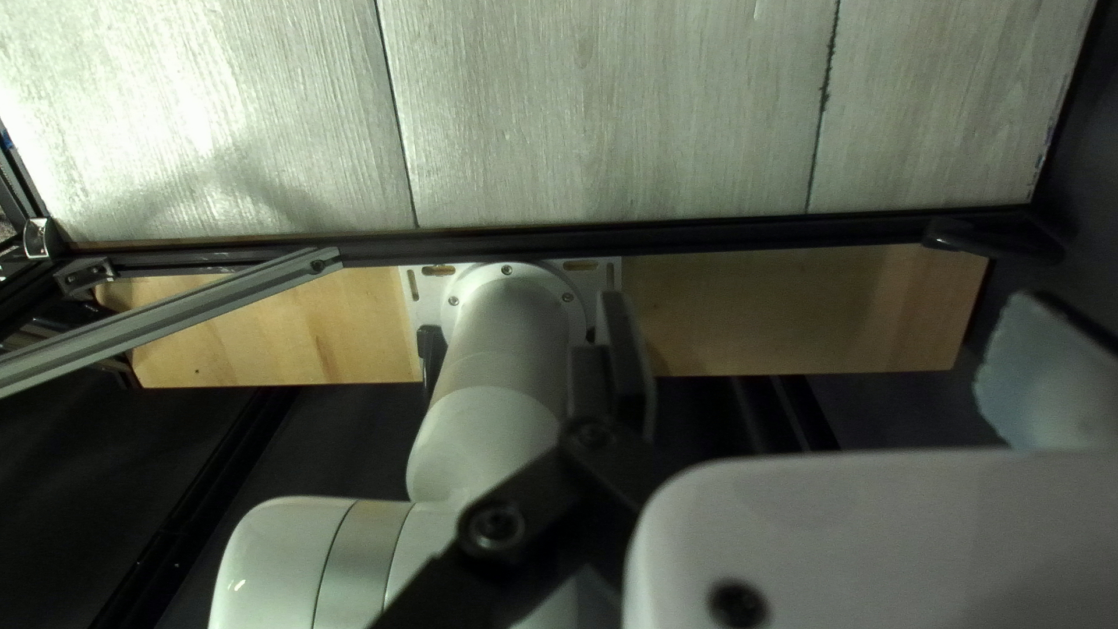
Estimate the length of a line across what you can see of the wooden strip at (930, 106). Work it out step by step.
True size ≈ 15.5 cm
Opposite edges: (825, 106), (1059, 106)
Size in pixels = 1059 − 825 = 234 px
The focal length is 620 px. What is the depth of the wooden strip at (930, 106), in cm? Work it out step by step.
Distance = focal length × true size ÷ size in pixels = 620 × 15.5 ÷ 234 = 41.1 cm
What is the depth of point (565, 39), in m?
0.423
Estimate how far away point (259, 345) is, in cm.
58.4
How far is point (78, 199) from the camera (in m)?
0.517
